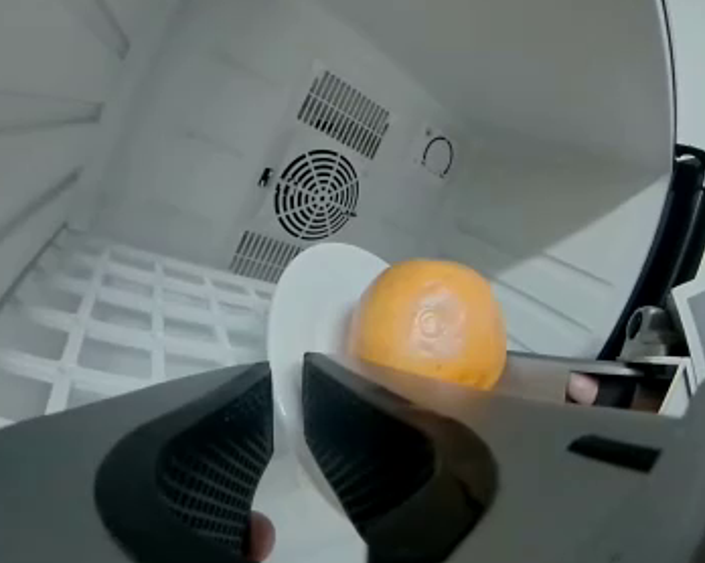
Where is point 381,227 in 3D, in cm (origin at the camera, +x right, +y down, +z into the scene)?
(3.1, -5.4, 31.2)

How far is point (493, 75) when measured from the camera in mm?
189

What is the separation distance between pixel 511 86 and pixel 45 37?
0.266 m

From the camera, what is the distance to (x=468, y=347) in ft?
0.426

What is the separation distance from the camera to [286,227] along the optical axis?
25.1cm

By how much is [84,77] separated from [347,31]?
7.86 inches

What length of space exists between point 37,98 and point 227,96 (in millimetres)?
150

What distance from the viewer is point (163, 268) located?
0.609 feet

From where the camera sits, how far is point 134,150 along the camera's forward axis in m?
0.161

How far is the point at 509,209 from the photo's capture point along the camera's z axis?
0.299 meters

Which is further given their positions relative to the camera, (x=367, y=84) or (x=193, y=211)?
(x=367, y=84)

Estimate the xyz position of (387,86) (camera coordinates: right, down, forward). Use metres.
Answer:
(0.037, -0.171, 0.238)

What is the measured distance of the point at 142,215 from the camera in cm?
18.6

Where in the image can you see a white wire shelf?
[132,314]

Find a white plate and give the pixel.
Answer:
(317,292)

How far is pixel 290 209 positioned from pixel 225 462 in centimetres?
19.5

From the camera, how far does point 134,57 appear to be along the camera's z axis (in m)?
0.121

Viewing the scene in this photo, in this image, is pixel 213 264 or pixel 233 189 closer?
pixel 233 189

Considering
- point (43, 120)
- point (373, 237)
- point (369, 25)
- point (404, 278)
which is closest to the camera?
point (43, 120)
